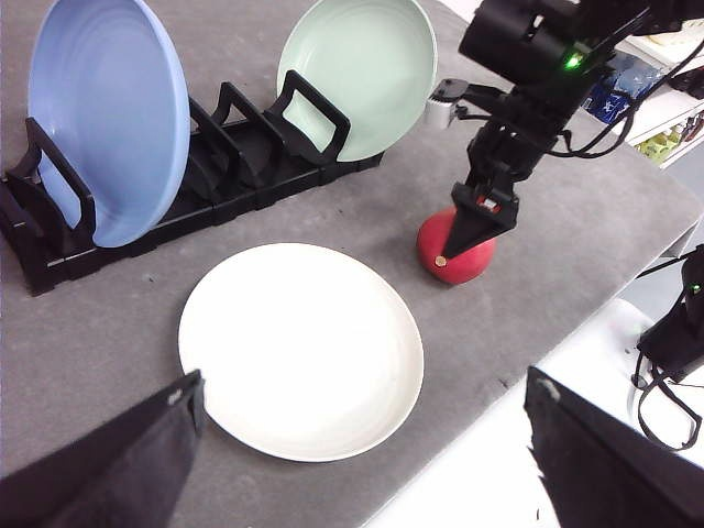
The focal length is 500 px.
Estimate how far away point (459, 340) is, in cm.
49.8
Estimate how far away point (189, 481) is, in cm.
34.4
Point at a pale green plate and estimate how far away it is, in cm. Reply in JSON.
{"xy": [358, 73], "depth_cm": 59.9}
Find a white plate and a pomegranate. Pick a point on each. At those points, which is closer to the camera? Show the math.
White plate: pixel (301, 347), depth ≈ 43.2 cm
Pomegranate: pixel (469, 263), depth ≈ 50.4 cm
Compare the depths: 43.2 < 50.4
Answer: white plate
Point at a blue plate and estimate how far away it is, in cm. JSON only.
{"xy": [105, 110], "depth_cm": 42.7}
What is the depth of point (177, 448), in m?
0.109
